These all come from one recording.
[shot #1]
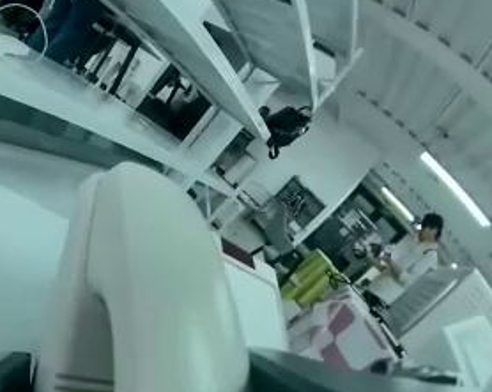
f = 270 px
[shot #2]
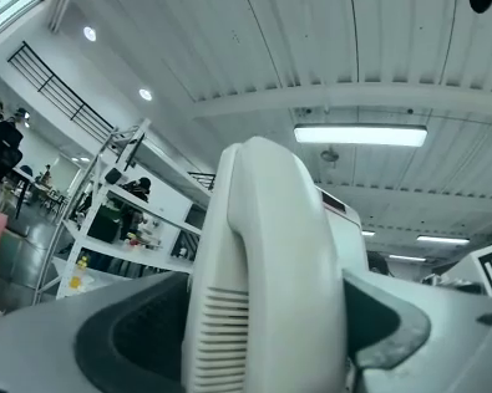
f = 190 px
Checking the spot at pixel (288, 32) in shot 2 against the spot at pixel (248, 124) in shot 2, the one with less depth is the spot at pixel (288, 32) in shot 2.
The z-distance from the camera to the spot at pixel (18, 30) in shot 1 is 1.57 meters.
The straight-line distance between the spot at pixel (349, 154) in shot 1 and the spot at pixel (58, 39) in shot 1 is 4.97 meters.
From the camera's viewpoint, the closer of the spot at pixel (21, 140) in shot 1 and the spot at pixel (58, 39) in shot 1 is the spot at pixel (21, 140) in shot 1.
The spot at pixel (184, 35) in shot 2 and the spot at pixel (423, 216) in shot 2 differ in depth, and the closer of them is the spot at pixel (184, 35) in shot 2.
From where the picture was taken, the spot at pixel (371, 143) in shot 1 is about 5.19 meters away.
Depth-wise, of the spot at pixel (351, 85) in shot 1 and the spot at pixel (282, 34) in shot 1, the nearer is the spot at pixel (282, 34) in shot 1.
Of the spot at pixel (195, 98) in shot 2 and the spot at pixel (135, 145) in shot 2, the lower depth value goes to the spot at pixel (135, 145) in shot 2.
